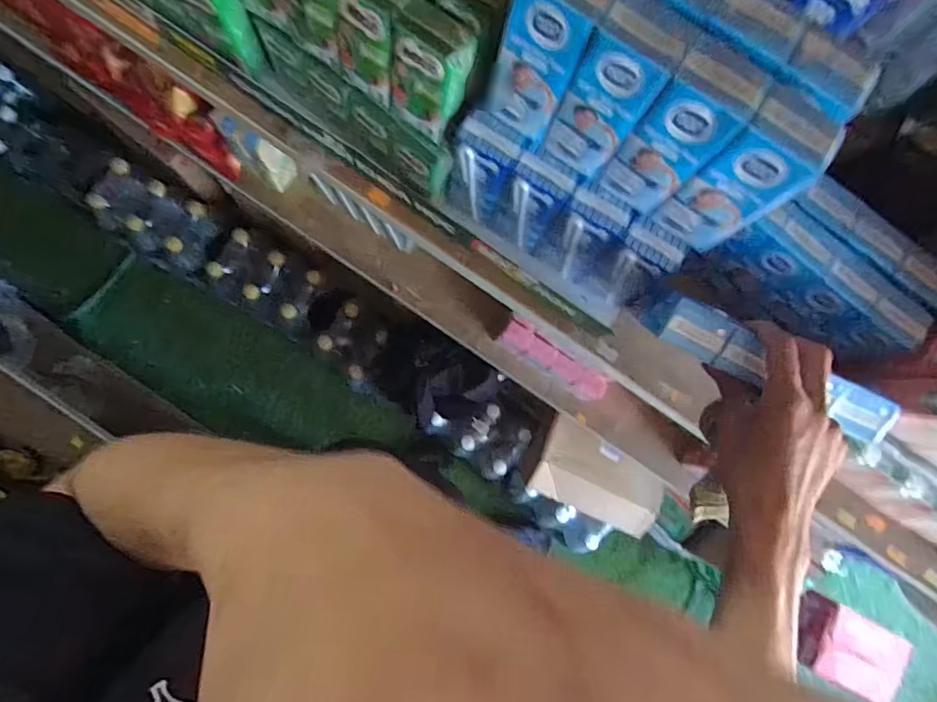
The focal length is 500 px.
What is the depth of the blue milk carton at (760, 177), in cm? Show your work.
Endpoints: (821, 109), (689, 248)
Real size ≈ 12.8 cm
Size in the image = √((821 − 689)² + (248 − 109)²) = 192 px
Depth = focal length × real size / size in the image = 500 × 12.8 / 192 = 33.3 cm
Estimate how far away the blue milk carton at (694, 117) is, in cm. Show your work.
Endpoints: (742, 56), (631, 209)
Real size ≈ 12.7 cm
Size in the image = √((742 − 631)² + (209 − 56)²) = 189 px
Depth = focal length × real size / size in the image = 500 × 12.7 / 189 = 33.6 cm
